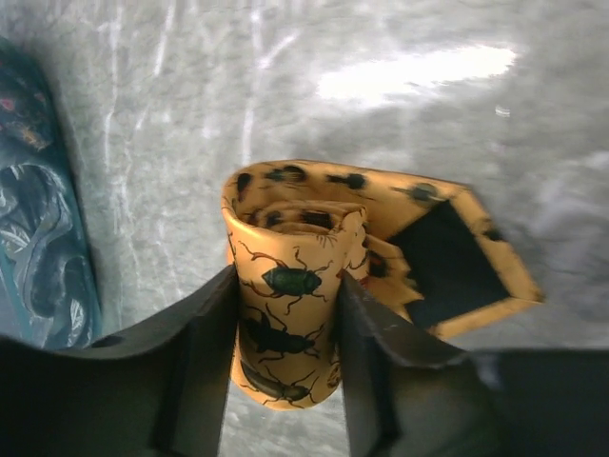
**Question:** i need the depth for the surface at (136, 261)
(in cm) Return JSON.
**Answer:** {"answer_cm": 31.3}

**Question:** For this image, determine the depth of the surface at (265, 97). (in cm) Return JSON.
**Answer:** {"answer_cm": 19.3}

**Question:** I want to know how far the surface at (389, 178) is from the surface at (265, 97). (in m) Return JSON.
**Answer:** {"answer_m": 0.080}

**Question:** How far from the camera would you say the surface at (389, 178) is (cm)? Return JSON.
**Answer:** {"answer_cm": 16.3}

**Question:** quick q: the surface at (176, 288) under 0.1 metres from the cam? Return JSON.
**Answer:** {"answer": false}

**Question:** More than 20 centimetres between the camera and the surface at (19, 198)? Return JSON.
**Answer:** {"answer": true}

